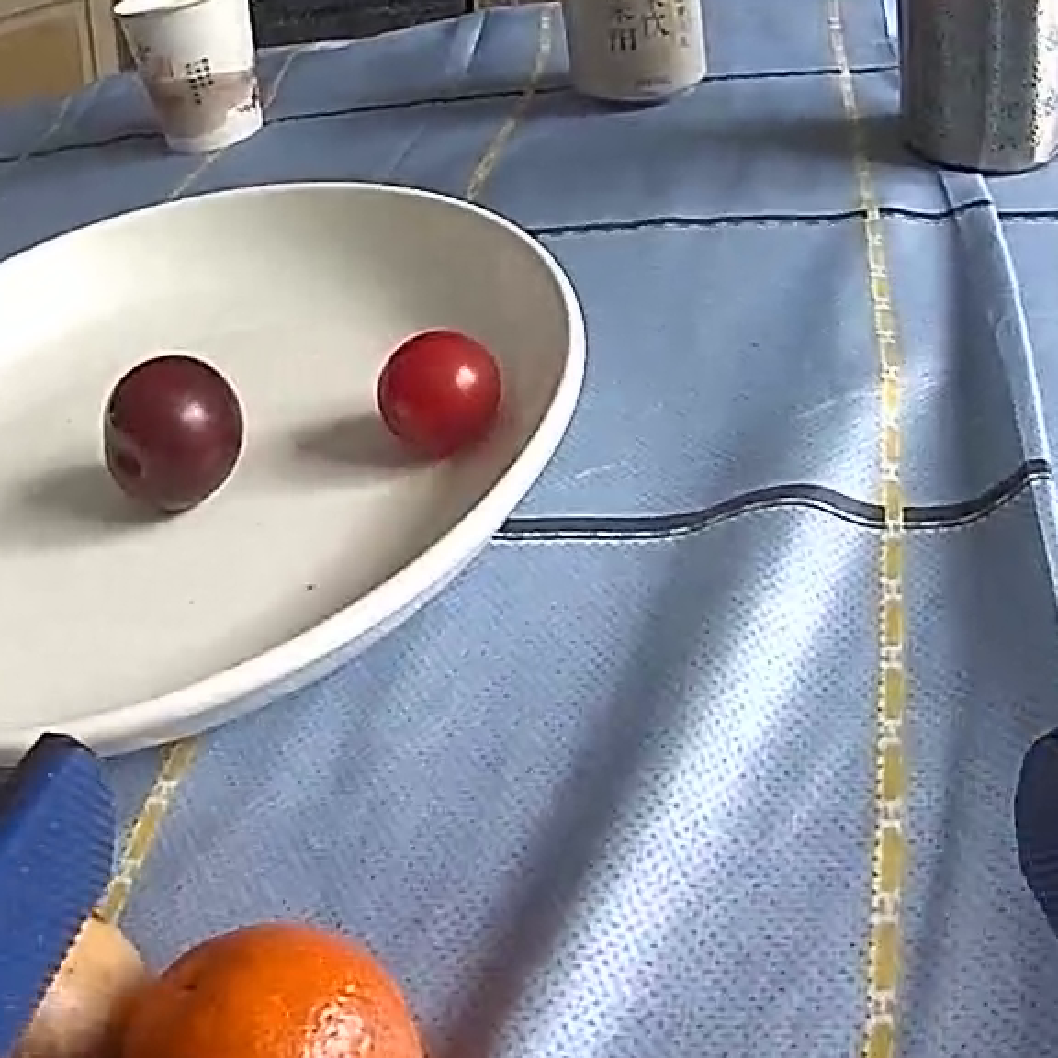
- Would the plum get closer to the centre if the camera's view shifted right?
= no
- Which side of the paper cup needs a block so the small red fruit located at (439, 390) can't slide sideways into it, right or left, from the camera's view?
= right
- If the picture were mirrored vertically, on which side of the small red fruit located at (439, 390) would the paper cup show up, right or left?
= left
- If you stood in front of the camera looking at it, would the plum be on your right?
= yes
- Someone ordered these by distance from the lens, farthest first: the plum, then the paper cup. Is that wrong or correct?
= wrong
